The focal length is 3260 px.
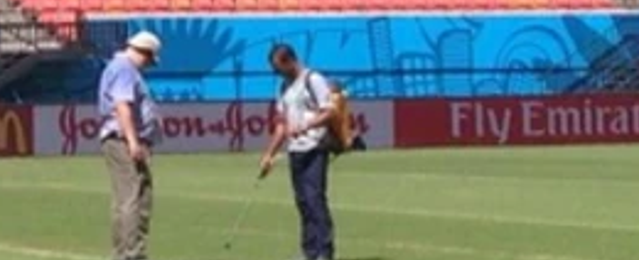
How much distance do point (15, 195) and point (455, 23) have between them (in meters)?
22.1

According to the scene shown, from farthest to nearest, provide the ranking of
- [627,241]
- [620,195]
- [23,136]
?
[23,136] > [620,195] > [627,241]

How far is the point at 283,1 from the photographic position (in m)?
57.9

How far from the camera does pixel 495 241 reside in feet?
91.3

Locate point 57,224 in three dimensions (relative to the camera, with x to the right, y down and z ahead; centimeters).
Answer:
(-250, 91, 3105)

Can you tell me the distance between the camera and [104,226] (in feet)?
100

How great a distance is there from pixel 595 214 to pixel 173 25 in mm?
24831

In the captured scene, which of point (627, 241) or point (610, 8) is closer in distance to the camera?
point (627, 241)

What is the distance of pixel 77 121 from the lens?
51.9 meters

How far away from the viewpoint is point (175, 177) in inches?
1647

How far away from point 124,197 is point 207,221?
7.89m

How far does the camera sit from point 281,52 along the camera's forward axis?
78.1ft

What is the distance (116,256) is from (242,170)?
20.1 m

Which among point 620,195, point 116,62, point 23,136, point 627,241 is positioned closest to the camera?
point 116,62

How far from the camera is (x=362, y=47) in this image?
2266 inches

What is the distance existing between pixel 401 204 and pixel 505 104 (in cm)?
2059

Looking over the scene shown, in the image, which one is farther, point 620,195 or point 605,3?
point 605,3

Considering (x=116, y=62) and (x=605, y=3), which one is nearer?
(x=116, y=62)

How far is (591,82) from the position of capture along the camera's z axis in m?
59.0

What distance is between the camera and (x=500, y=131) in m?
54.3

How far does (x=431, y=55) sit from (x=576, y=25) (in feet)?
10.1

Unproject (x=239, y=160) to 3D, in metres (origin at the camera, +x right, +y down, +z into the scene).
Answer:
(-1.17, 0.45, 47.82)

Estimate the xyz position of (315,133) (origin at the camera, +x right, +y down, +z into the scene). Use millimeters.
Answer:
(-27, 27, 24129)
